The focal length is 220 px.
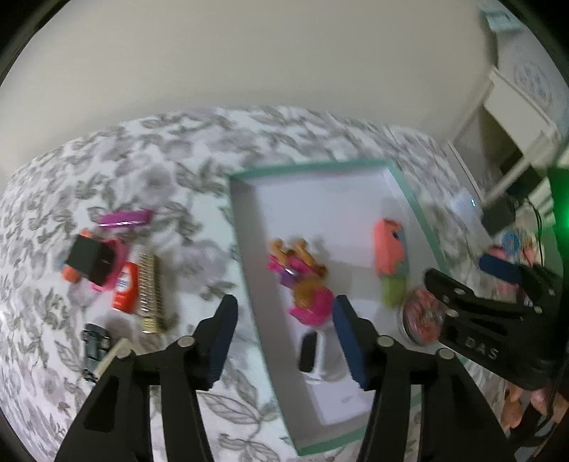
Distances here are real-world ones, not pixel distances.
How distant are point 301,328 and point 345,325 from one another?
10.8 centimetres

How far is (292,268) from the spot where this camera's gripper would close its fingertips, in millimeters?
61

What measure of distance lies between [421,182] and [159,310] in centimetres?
41.4

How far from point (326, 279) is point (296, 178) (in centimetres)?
12.8

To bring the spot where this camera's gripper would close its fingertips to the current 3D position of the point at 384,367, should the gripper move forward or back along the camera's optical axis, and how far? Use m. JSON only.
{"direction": "back", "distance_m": 0.067}

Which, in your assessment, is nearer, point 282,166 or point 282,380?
point 282,380

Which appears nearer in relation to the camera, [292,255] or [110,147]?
[292,255]

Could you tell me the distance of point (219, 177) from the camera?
0.26m

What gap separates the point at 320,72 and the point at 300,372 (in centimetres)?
44.9

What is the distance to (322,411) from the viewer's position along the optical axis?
6.27 inches

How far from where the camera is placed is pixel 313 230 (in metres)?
0.24

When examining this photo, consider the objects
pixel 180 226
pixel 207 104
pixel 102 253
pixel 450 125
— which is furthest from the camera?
pixel 450 125

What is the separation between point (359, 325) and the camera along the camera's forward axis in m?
0.09

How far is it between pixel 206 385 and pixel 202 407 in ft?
0.46

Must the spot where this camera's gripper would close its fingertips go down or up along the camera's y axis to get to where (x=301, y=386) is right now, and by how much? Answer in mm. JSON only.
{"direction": "down", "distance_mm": 96}

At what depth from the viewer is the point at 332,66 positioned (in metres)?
0.29

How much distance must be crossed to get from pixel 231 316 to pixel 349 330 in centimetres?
5.7

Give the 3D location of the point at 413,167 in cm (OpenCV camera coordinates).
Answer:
(23.1, -13.7, 32.3)

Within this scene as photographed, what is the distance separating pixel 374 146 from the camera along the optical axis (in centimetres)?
32.7

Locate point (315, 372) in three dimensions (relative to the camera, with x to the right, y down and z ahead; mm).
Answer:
(25, 101, 150)

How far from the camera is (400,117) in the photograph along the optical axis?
376mm

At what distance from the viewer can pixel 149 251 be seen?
0.21 m

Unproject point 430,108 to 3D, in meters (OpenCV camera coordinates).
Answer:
(0.338, -0.313, 0.343)

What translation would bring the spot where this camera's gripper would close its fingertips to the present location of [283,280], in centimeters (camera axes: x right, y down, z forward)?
(0.0, -0.2, 6.7)

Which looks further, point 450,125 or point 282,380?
point 450,125

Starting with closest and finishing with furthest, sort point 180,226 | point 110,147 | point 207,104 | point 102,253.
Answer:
point 102,253 → point 180,226 → point 110,147 → point 207,104

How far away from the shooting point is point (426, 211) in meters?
0.28
